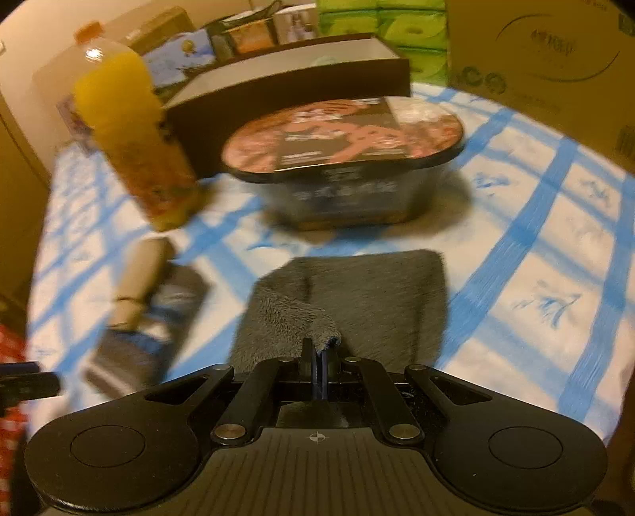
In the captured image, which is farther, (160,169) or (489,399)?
(160,169)

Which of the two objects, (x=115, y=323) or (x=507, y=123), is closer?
(x=115, y=323)

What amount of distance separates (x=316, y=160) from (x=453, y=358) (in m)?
0.170

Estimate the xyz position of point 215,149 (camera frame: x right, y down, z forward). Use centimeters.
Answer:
(-13.4, -16.4, 35.0)

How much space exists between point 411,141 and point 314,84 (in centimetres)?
15.5

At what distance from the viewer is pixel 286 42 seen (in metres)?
0.554

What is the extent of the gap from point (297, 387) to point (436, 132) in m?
0.215

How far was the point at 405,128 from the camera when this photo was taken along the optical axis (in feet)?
0.705

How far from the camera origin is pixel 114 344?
0.219 meters

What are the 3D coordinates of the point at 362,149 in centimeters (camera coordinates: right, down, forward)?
(3.3, -9.2, 20.2)

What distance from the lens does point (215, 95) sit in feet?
0.938

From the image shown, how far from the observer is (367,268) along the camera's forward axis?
199 millimetres

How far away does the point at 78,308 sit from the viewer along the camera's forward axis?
11.26 inches

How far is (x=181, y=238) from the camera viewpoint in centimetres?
32.1

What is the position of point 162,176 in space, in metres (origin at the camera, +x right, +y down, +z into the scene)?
(-0.174, -0.110, 0.289)

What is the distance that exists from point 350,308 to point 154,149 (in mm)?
263

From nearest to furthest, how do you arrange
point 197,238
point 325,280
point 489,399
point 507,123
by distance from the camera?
point 489,399 < point 325,280 < point 197,238 < point 507,123

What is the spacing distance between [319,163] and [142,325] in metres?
0.199

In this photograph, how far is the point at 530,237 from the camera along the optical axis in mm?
228

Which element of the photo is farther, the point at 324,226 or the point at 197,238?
the point at 197,238

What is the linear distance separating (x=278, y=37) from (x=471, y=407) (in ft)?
2.802

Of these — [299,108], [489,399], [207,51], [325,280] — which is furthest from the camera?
[207,51]

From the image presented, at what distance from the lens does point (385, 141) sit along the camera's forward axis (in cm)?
20.5
